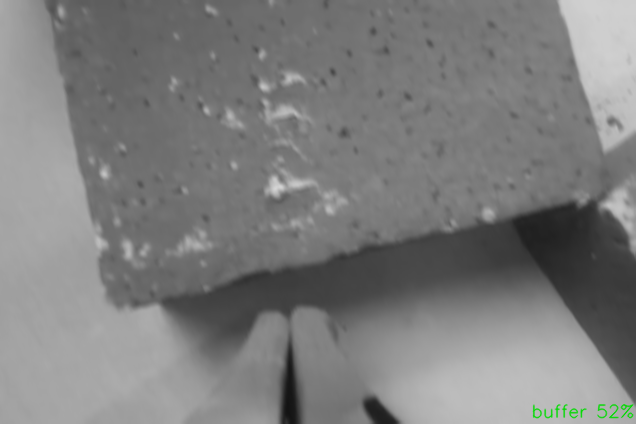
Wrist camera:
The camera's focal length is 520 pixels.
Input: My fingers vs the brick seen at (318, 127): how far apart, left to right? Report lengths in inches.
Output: For the brick seen at (318, 127): 0.2 in to the right.
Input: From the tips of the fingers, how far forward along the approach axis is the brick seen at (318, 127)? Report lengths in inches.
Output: Around 0.5 in to go.
